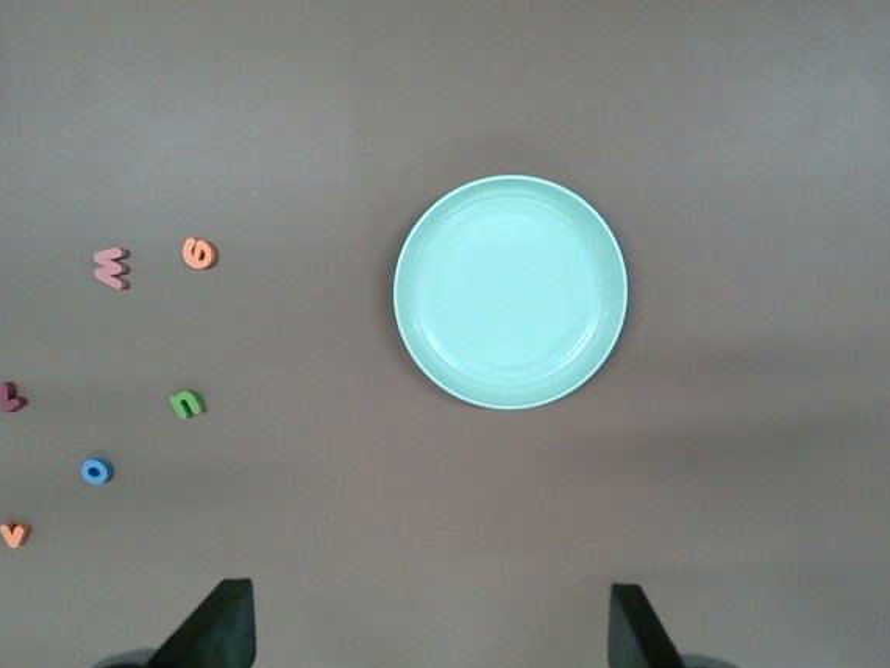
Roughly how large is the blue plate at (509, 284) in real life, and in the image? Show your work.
True size ~ 19.9 cm
Edge pixels: (510, 175), (510, 408)
Size in pixels = 408 - 175 = 233 px
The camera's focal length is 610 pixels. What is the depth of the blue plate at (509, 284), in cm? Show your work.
Distance = focal length * true size / size in pixels = 610 * 19.9 / 233 = 52.1 cm
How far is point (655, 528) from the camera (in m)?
0.592
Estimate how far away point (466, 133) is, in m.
0.505
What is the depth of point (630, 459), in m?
0.575
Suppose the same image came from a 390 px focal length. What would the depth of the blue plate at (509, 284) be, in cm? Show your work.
Distance = focal length * true size / size in pixels = 390 * 19.9 / 233 = 33.3 cm
